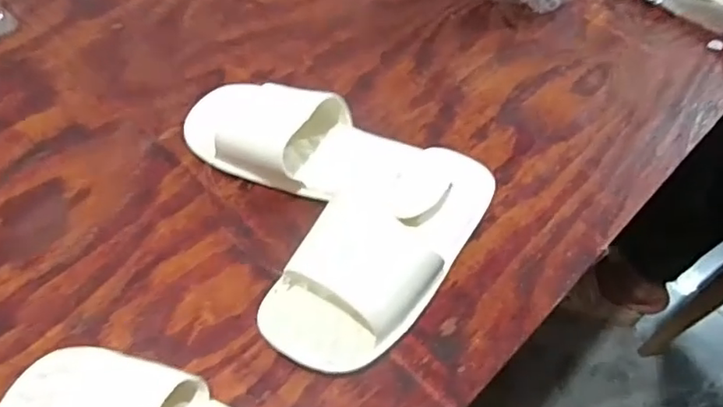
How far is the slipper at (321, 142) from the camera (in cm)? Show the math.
Opposite edges: (203, 99), (427, 165)
Actual size parallel to the image plane ≈ 20.1 cm
Apparent size = √((427 − 203)² + (165 − 99)²) = 234 px
Focal length ≈ 590 px
Distance = focal length × actual size ÷ apparent size = 590 × 20.1 ÷ 234 = 50.7 cm
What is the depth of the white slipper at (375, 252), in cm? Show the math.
Opposite edges: (432, 148), (314, 371)
Actual size parallel to the image plane ≈ 19.4 cm
Apparent size = √((432 − 314)² + (371 − 148)²) = 252 px
Distance = focal length × actual size ÷ apparent size = 590 × 19.4 ÷ 252 = 45.4 cm
